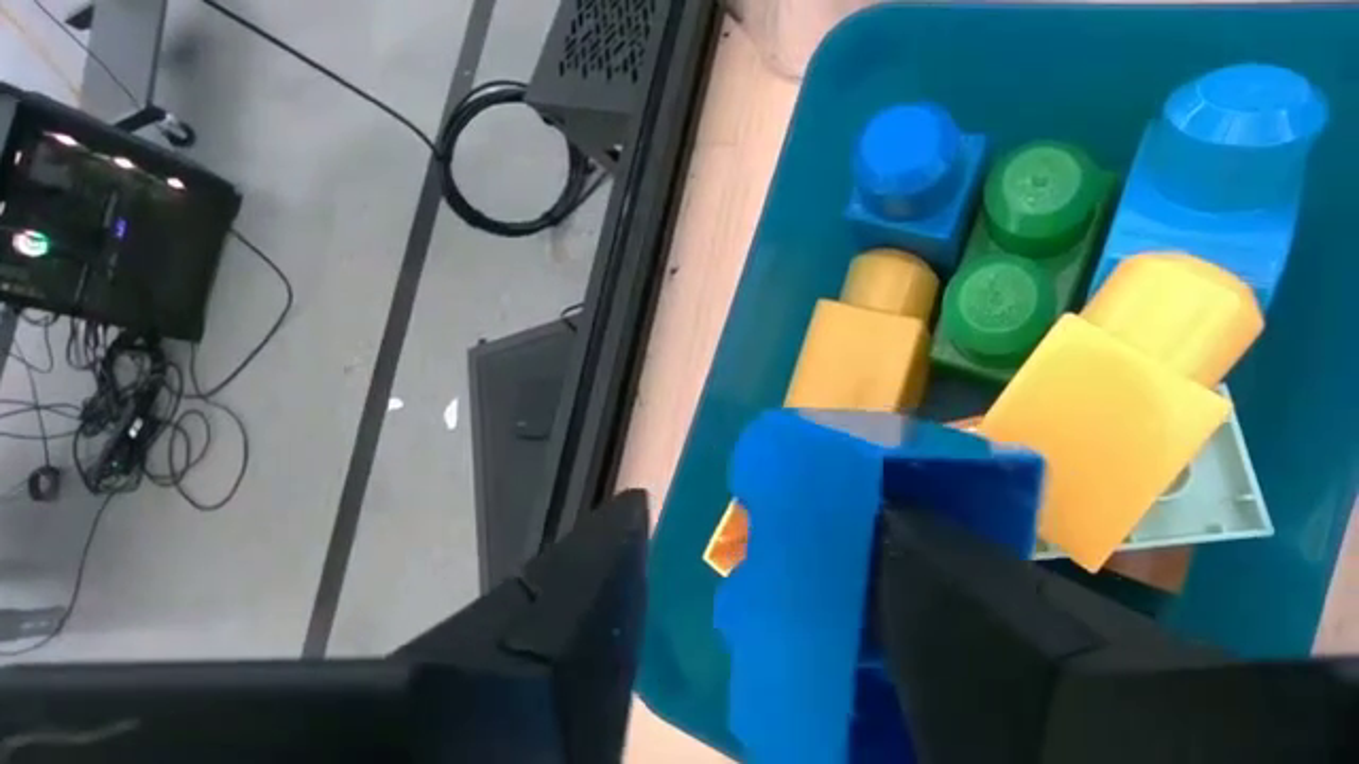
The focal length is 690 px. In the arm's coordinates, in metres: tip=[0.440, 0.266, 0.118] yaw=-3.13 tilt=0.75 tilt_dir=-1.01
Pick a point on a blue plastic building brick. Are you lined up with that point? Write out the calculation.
Blue plastic building brick: at (852, 557)
Going straight down, the gripper lands at: (750, 509)
Gap right in the picture ≈ 0.017 m
Gap up in the picture ≈ -0.007 m
Picture right, in the arm's axes = (cos(yaw), sin(yaw)) = (cos(-3.13), sin(-3.13)) = (-1.000, -0.012)
Picture up, in the arm's axes = (-sin(yaw), cos(yaw)) = (0.012, -1.000)
Move = gap right × picture right + gap up × picture up = 0.017 × (-1.000, -0.012) + (-0.007) × (0.012, -1.000) = (-0.017, 0.007) m
New position = tip + move = (0.440, 0.266) + (-0.017, 0.007) = (0.423, 0.273) m
Length of the move = √((-0.017)² + 0.007²) = 0.018 m
Lined up (within 0.02 m)? 0.018 < 0.02, so yes
